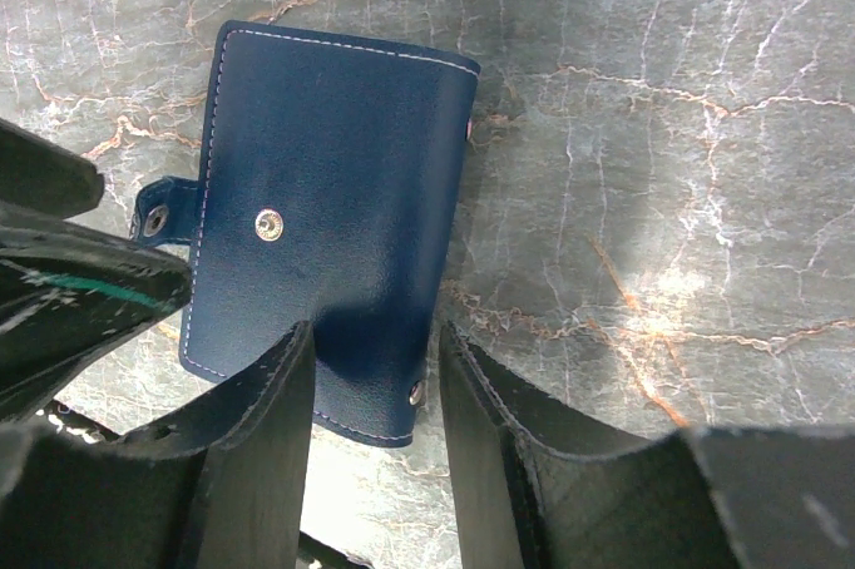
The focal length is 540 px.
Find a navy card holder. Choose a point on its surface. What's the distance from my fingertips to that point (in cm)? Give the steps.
Where the fingertips would meet: pixel (377, 331), depth ≈ 15.0 cm
Navy card holder: pixel (310, 217), depth ≈ 14.7 cm
Ahead = object depth - fingertip depth = 14.7 - 15.0 = -0.3 cm
Right of the fingertips ≈ -1.8 cm
Down from the fingertips ≈ -3.1 cm
Total distance = sqrt(ahead^2 + right^2 + down^2) = sqrt((-0.3)^2 + (-1.8)^2 + (-3.1)^2) = 3.6 cm
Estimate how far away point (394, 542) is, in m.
0.17
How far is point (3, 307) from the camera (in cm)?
9.4
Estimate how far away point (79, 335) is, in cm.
11.1
